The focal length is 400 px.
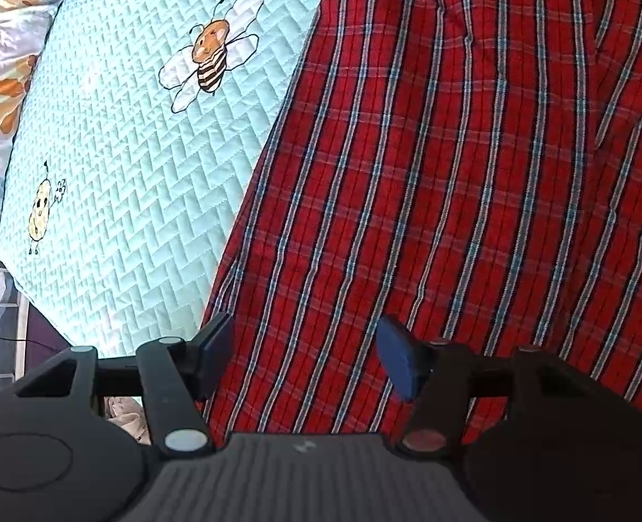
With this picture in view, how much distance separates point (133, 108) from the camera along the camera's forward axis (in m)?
0.38

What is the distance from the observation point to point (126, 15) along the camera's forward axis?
1.334ft

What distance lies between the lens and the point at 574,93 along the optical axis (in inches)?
6.56

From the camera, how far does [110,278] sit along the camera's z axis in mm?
385

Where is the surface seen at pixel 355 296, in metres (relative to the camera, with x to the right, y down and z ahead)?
(0.019, 0.020, 0.231)

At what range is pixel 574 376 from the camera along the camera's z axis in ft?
0.23

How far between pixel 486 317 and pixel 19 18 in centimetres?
80.9

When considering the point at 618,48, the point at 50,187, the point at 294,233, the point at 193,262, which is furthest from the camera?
the point at 50,187

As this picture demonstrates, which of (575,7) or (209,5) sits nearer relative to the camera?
(575,7)

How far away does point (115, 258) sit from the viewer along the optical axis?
38.1 cm

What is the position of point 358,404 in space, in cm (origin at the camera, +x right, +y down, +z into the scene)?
(2.2, 8.4, 22.7)

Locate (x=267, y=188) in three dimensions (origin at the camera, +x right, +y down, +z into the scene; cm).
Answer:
(-3.4, -4.7, 25.8)

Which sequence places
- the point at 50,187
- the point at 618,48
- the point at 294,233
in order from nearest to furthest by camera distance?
the point at 618,48
the point at 294,233
the point at 50,187

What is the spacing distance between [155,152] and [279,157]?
0.17 metres

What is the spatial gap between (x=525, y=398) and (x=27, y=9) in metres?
0.83

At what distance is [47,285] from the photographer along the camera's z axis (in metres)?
0.46

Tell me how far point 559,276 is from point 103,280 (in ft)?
1.35

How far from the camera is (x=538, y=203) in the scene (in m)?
0.18

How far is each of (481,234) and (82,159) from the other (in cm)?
44.9

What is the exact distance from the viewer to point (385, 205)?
0.22 m

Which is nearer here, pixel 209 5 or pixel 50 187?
pixel 209 5

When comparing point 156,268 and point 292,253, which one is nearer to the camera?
point 292,253

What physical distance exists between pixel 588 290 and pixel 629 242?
0.03m
